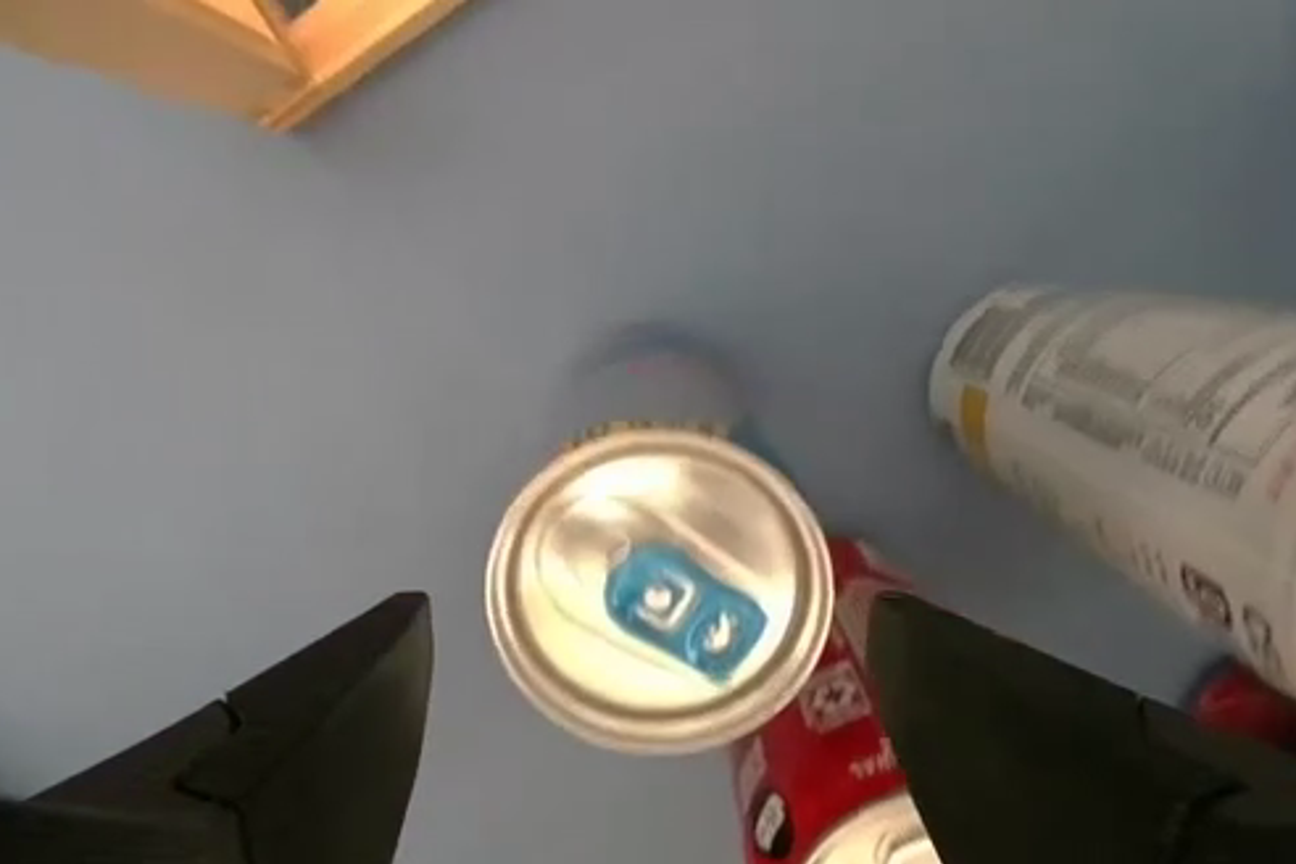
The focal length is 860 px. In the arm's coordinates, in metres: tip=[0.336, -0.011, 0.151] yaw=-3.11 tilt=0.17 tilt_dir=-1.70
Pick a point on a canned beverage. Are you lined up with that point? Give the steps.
Canned beverage: pixel (659, 591)
Going straight down, the gripper lands at: (634, 583)
Offset right in the image ≈ 0.004 m
Offset up in the image ≈ -0.001 m
Image right, in the arm's axes = (cos(yaw), sin(yaw)) = (cos(-3.11), sin(-3.11)) = (-1.000, -0.032)
Image up, in the arm's axes = (-sin(yaw), cos(yaw)) = (0.032, -1.000)
Move = offset right × image right + offset up × image up = 0.004 × (-1.000, -0.032) + (-0.001) × (0.032, -1.000) = (-0.004, 0.001) m
Goal = tip + move = (0.336, -0.011) + (-0.004, 0.001) = (0.332, -0.010) m
Length of the move = √((-0.004)² + 0.001²) = 0.004 m
Lined up (within 0.02 m)? 0.004 < 0.02, so yes
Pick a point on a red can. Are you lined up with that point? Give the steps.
Red can: pixel (841, 857)
Going straight down, the gripper lands at: (634, 583)
Offset right in the image ≈ 0.039 m
Offset up in the image ≈ -0.056 m
Image right, in the arm's axes = (cos(yaw), sin(yaw)) = (cos(-3.11), sin(-3.11)) = (-1.000, -0.032)
Image up, in the arm's axes = (-sin(yaw), cos(yaw)) = (0.032, -1.000)
Move = offset right × image right + offset up × image up = 0.039 × (-1.000, -0.032) + (-0.056) × (0.032, -1.000) = (-0.041, 0.055) m
Goal = tip + move = (0.336, -0.011) + (-0.041, 0.055) = (0.295, 0.044) m
Length of the move = √((-0.041)² + 0.055²) = 0.069 m
Lined up (within 0.02 m)? 0.069 ≥ 0.02, so no
